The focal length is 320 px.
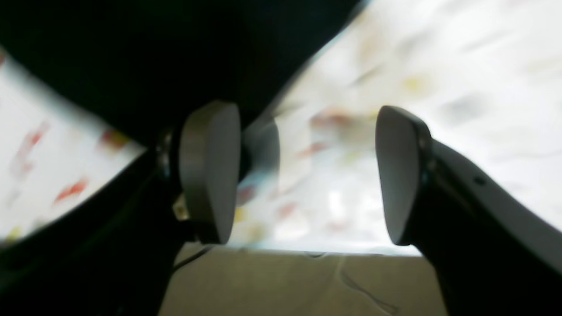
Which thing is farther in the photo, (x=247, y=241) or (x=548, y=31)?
(x=247, y=241)

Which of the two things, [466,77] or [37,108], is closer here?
[466,77]

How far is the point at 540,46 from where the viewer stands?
0.138m

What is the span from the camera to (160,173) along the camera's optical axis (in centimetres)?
8.3

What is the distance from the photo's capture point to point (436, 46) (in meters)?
0.144

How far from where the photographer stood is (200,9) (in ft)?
0.501

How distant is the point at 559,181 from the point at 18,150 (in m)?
0.297

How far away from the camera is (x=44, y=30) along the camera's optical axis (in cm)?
16.8

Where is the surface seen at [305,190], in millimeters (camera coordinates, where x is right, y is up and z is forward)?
(14, -18, 174)

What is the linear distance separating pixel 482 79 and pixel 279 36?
99 mm

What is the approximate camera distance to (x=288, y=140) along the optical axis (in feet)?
0.551

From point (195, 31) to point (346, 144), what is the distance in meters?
0.092

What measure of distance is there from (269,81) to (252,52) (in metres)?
0.016

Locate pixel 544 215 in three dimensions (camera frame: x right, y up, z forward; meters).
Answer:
(0.139, -0.030, 0.158)

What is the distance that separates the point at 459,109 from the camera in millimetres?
151

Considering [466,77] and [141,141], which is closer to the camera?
[466,77]

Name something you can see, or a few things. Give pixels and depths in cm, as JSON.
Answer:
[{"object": "t-shirt", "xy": [164, 21], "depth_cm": 15.7}]

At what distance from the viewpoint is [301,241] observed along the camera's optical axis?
7.17 inches
